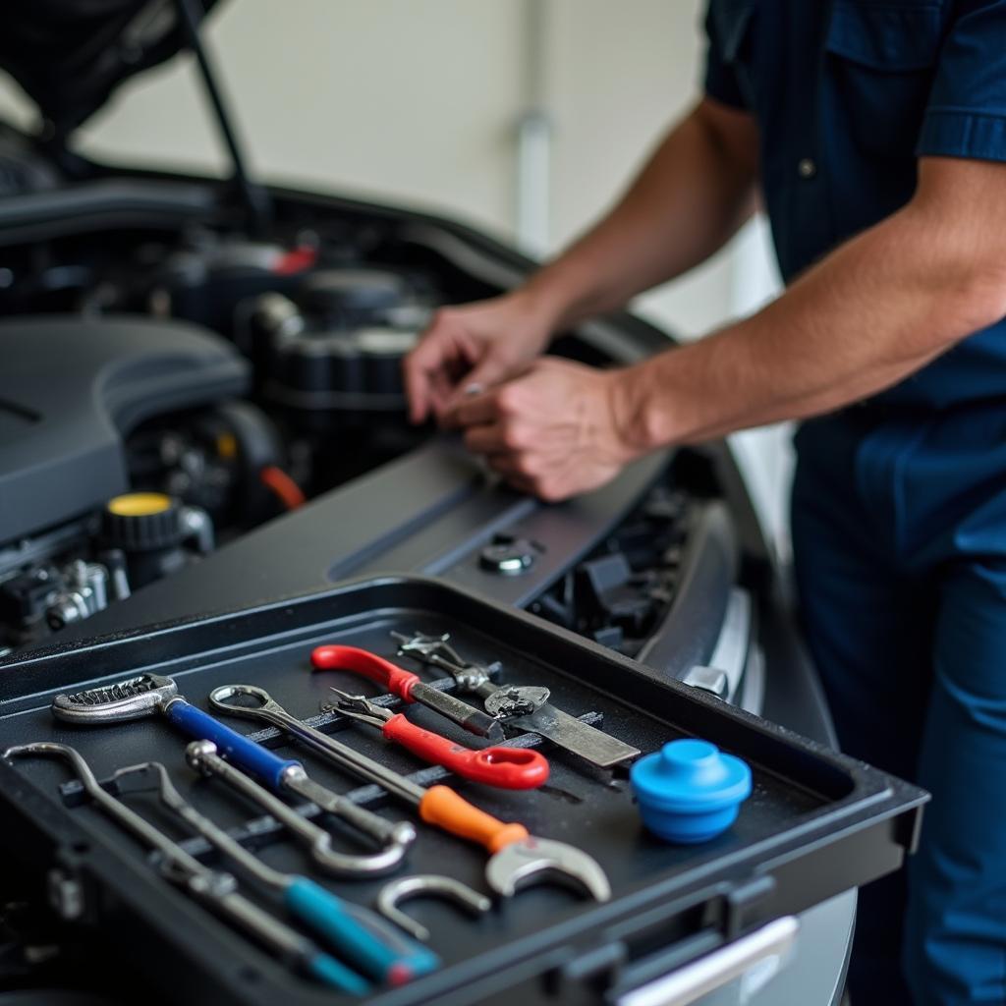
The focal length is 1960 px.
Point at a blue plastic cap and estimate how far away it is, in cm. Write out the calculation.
Pixel: (690, 790)
Opposite edges: (636, 795), (751, 785)
Apparent size = sqrt((751 - 636)^2 + (795 - 785)^2) = 115 px
Real size ≈ 6.1 cm
Depth = focal length * real size / apparent size = 1960 * 6.1 / 115 = 104.0 cm
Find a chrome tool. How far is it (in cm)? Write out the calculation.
Pixel: (443, 809)
Opposite edges: (210, 700), (609, 896)
Apparent size = sqrt((609 - 210)^2 + (896 - 700)^2) = 445 px
Real size ≈ 24.0 cm
Depth = focal length * real size / apparent size = 1960 * 24.0 / 445 = 105.7 cm
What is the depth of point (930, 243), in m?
1.44
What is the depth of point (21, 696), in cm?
120.8
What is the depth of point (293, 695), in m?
1.25
